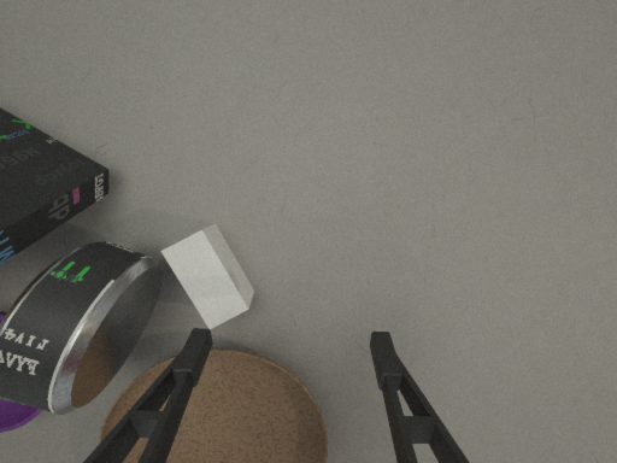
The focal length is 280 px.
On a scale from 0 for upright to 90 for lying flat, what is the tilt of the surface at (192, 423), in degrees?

Approx. 90°.

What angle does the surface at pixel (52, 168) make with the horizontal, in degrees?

Approx. 54°.

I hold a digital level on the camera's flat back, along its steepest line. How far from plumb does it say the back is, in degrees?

Approx. 81°.

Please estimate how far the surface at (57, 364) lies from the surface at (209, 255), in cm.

Approx. 7.9 centimetres.

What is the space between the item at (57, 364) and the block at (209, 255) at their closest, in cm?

Approx. 0.7 centimetres.

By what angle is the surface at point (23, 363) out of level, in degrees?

Approx. 1°.

